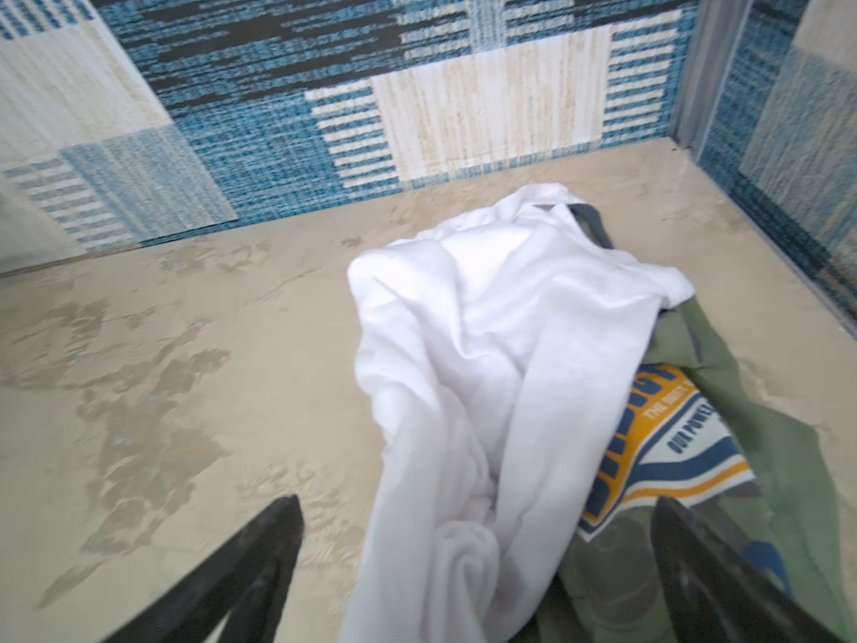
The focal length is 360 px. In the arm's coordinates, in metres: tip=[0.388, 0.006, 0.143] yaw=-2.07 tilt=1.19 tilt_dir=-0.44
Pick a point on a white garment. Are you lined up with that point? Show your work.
White garment: pixel (496, 334)
Going straight down, the gripper lands at: (493, 562)
Gap right in the picture ≈ 0.005 m
Gap up in the picture ≈ 0.108 m
Picture right, in the arm's axes = (cos(yaw), sin(yaw)) = (cos(-2.07), sin(-2.07)) = (-0.479, -0.878)
Picture up, in the arm's axes = (-sin(yaw), cos(yaw)) = (0.878, -0.479)
Move = gap right × picture right + gap up × picture up = 0.005 × (-0.479, -0.878) + 0.108 × (0.878, -0.479) = (0.092, -0.056) m
Goal = tip + move = (0.388, 0.006) + (0.092, -0.056) = (0.480, -0.050) m
Length of the move = √(0.092² + (-0.056)²) = 0.108 m
Lined up (within 0.02 m)? 0.108 ≥ 0.02, so no
